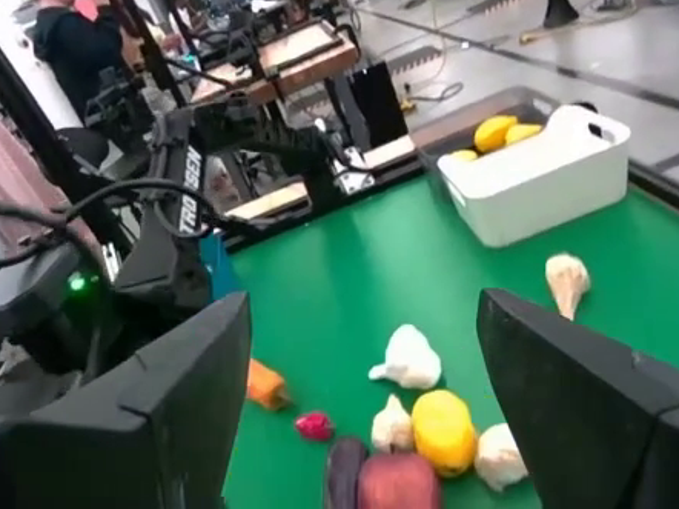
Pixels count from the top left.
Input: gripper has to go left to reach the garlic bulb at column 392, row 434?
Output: no
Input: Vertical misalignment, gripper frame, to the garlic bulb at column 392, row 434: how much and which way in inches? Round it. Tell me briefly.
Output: Should be 10in down.
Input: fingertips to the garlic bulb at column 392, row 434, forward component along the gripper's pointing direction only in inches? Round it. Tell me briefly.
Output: 9in from the fingertips.
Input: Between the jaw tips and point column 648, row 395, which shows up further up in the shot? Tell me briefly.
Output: In the shot, the jaw tips appear further up.
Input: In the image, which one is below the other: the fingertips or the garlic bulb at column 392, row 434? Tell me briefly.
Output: The garlic bulb at column 392, row 434 appears below the fingertips in the image.
